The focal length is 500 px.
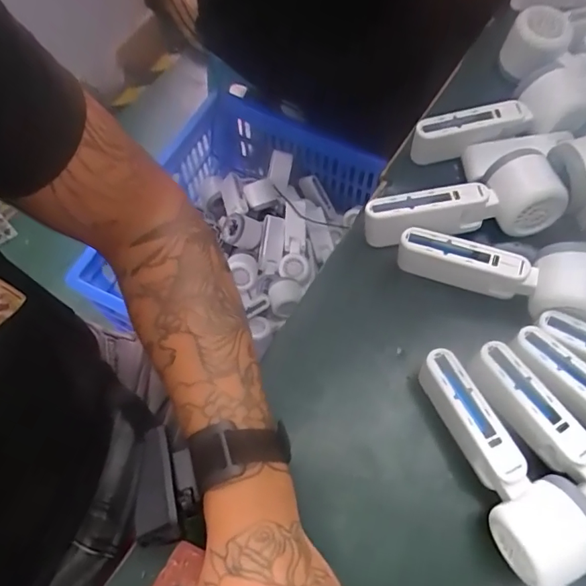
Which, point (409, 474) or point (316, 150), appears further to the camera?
point (316, 150)

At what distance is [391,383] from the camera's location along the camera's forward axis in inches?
15.60

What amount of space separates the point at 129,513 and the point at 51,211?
300mm

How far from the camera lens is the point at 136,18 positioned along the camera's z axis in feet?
4.391

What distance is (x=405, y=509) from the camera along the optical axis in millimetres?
339

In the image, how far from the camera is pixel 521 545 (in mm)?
303

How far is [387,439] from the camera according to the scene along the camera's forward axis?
14.59 inches

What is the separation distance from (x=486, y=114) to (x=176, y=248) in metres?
0.284

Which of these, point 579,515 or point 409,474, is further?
point 409,474

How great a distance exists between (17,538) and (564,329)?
0.464 m

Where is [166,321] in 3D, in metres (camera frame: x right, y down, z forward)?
(-0.084, 0.019, 0.338)

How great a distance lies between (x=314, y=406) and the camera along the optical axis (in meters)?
0.415

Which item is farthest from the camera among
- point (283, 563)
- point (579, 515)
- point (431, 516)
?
point (431, 516)

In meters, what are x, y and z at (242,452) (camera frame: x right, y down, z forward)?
(-0.030, 0.095, 0.295)

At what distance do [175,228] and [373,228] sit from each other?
163 millimetres

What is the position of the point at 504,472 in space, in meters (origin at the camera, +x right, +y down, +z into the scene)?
(0.139, 0.118, 0.317)

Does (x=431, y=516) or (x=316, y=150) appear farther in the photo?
(x=316, y=150)

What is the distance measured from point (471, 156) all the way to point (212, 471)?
35.1cm

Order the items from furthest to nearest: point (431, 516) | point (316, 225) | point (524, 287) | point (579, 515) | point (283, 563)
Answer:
point (316, 225)
point (524, 287)
point (431, 516)
point (579, 515)
point (283, 563)

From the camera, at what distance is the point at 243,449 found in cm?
29.7

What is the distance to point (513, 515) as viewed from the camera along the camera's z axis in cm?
31.2

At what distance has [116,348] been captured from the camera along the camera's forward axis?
550 mm

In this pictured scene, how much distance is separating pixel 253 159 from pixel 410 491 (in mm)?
770
